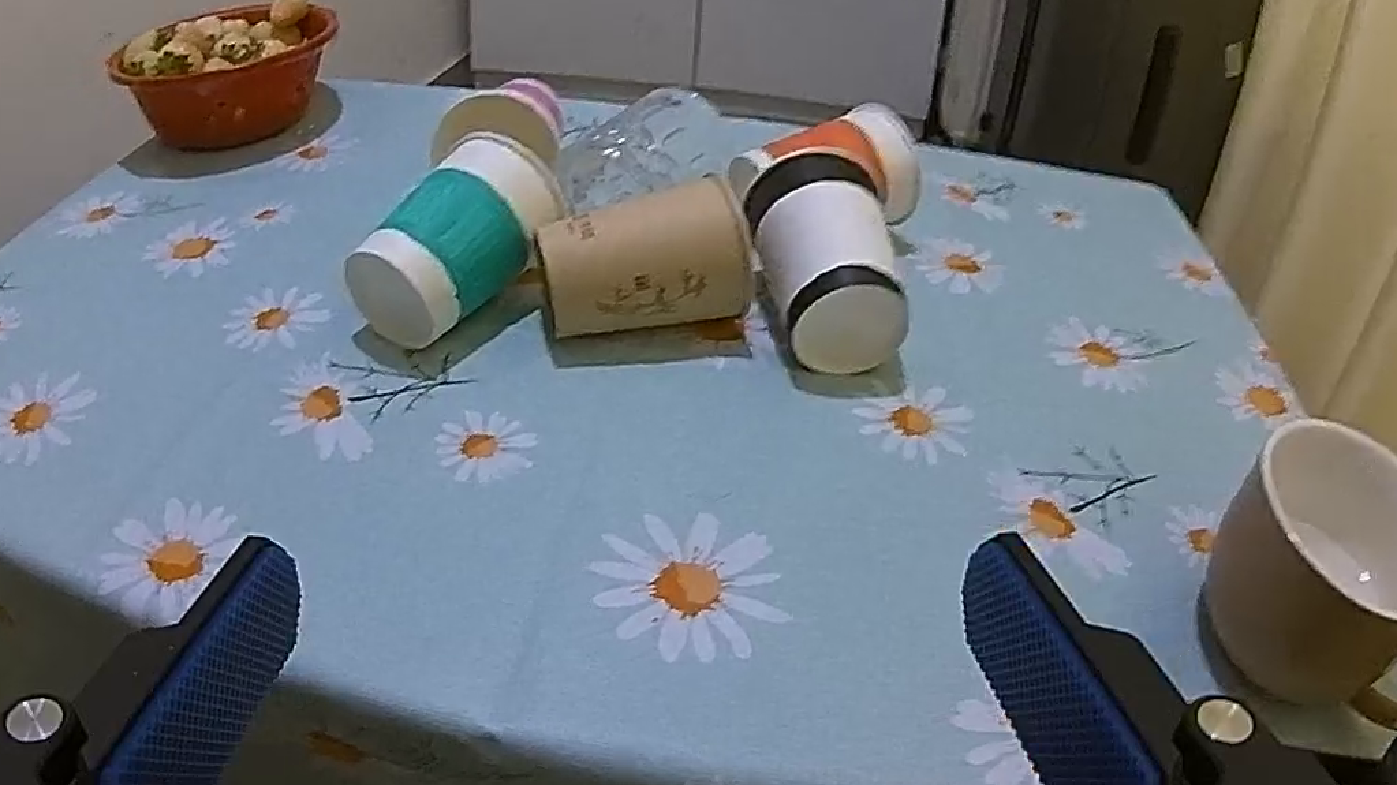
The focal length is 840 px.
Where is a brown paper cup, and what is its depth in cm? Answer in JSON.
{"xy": [661, 257], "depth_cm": 36.1}
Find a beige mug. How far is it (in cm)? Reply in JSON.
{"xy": [1284, 615], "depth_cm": 19.7}
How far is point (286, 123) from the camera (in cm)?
58.5
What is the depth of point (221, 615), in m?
0.088
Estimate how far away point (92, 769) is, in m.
0.061
